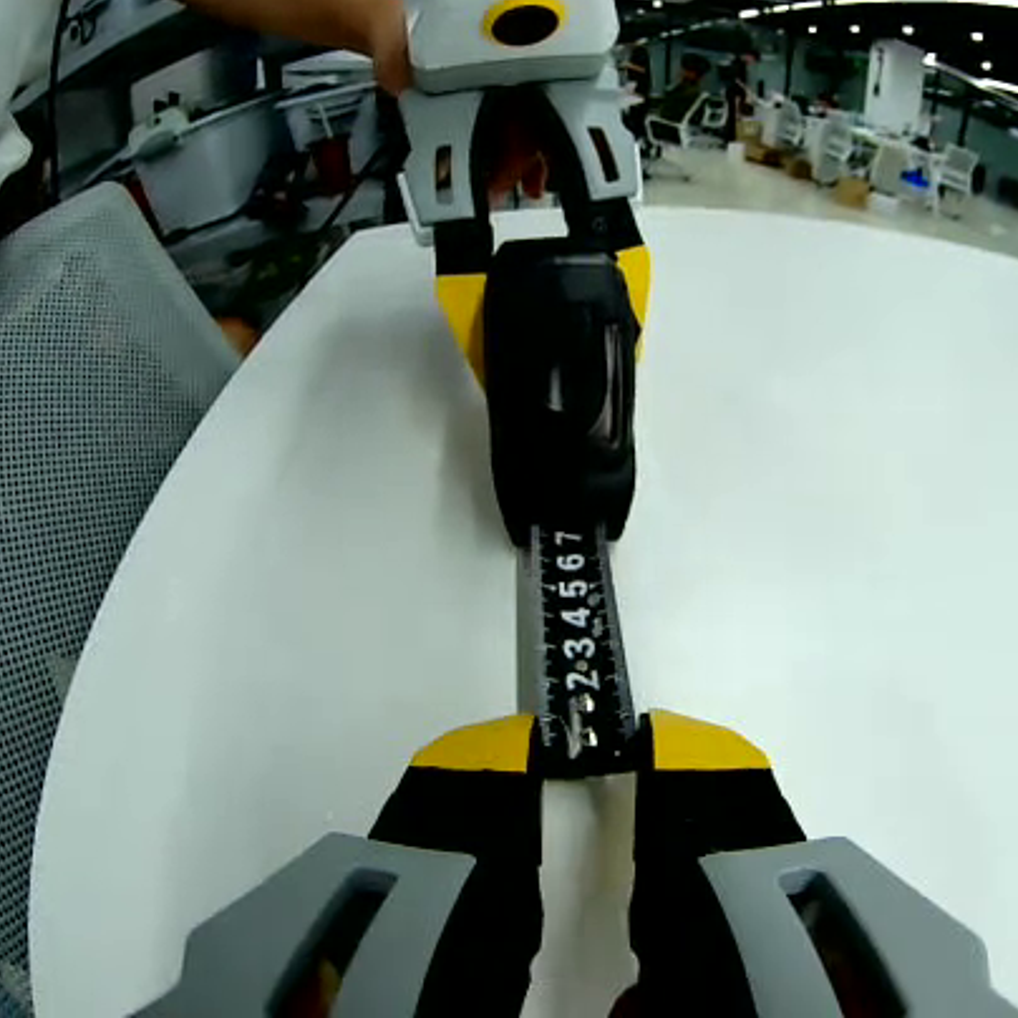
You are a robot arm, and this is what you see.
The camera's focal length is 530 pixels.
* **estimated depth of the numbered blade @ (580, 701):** 116 millimetres
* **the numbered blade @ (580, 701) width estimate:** 22 millimetres
